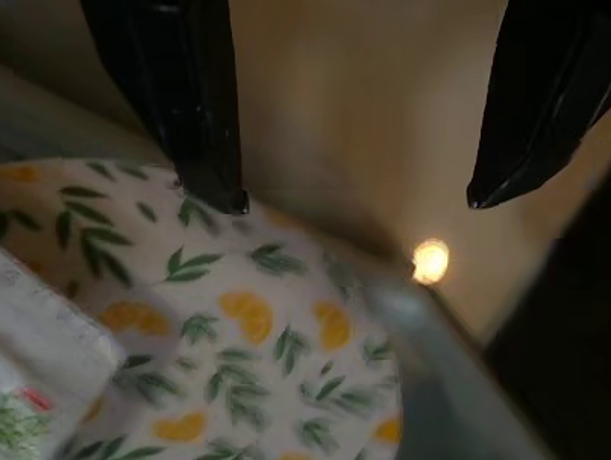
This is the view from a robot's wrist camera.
need distance the spot at <220, 170> to the spot at <202, 185>
Report lengths in centimeters. 0.9
The spot at <202, 185> is how far from the camera (centimeters)? 10.6
Quick check: how far is the spot at <143, 103> from the spot at <555, 102> (centimeters)? 5.7
